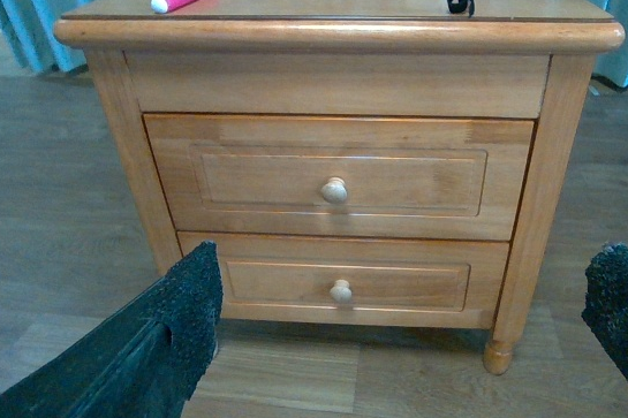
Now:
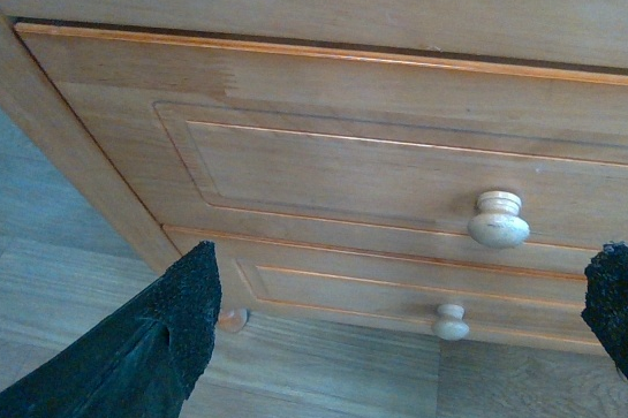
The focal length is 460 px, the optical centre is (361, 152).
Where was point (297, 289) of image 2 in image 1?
[251, 282]
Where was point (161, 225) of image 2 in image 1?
[177, 231]
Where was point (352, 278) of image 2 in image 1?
[282, 263]
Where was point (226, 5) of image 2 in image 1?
[223, 101]
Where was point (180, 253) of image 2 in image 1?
[182, 255]
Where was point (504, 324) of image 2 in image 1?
[376, 296]
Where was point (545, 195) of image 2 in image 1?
[353, 178]
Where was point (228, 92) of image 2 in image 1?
[220, 137]
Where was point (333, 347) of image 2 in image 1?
[280, 366]
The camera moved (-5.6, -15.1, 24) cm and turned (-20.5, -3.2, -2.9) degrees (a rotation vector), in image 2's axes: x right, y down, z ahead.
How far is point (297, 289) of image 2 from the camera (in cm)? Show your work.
Same point in image 1: (251, 282)
Lens distortion: small
With the camera's turn undone = (251, 282) rotated by (20.5, 3.2, 2.9) degrees = (279, 109)
Parallax in y = 109 - 289 = -180 px
Pixels from centre = 109 - 152 = -43 px
Depth = (focal length × move down - pixels from centre × move ahead) / parallax = (460 × (-15.1) - (-43) × 24) / (-180) = (-6946 - (-1032)) / (-180) = -5914 / (-180) = 32.9 cm
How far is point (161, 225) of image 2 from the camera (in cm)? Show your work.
Same point in image 1: (177, 231)
Lens distortion: small
With the camera's turn undone = (177, 231) rotated by (20.5, 3.2, 2.9) degrees = (206, 56)
Parallax in y = 56 - 225 = -169 px
Pixels from centre = 56 - 152 = -96 px
Depth = (focal length × move down - pixels from centre × move ahead) / parallax = (460 × (-15.1) - (-96) × 24) / (-169) = (-6946 - (-2304)) / (-169) = -4642 / (-169) = 27.5 cm
